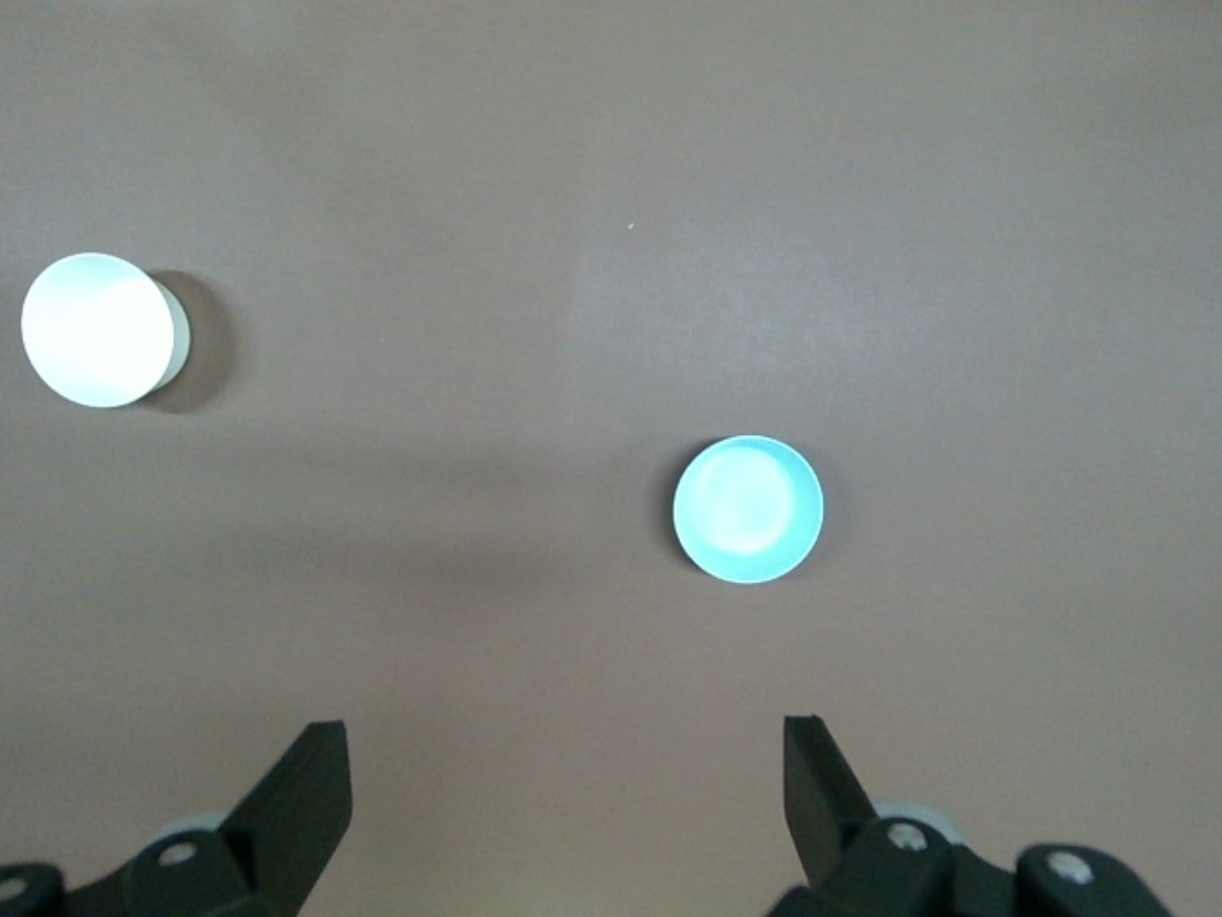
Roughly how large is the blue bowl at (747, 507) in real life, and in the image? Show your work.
Actual size ≈ 12.2 cm
Edge pixels: (673, 510), (823, 510)
Size in pixels = 823 − 673 = 150 px
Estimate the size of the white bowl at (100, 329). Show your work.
Actual size ≈ 12.6 cm
Edge pixels: (33, 285), (169, 380)
Size in pixels = √((169 − 33)² + (380 − 285)²) = 166 px
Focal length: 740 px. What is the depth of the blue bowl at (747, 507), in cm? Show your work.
Depth = focal length × actual size ÷ size in pixels = 740 × 12.2 ÷ 150 = 60.2 cm
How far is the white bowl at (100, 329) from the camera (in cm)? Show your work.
Depth = focal length × actual size ÷ size in pixels = 740 × 12.6 ÷ 166 = 56.2 cm
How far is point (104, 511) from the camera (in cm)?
64.1
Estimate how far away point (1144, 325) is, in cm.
60.7
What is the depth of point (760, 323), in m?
0.61
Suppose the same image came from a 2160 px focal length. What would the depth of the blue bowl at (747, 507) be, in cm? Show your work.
Depth = focal length × actual size ÷ size in pixels = 2160 × 12.2 ÷ 150 = 175.7 cm
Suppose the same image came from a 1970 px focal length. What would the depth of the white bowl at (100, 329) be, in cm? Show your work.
Depth = focal length × actual size ÷ size in pixels = 1970 × 12.6 ÷ 166 = 149.5 cm
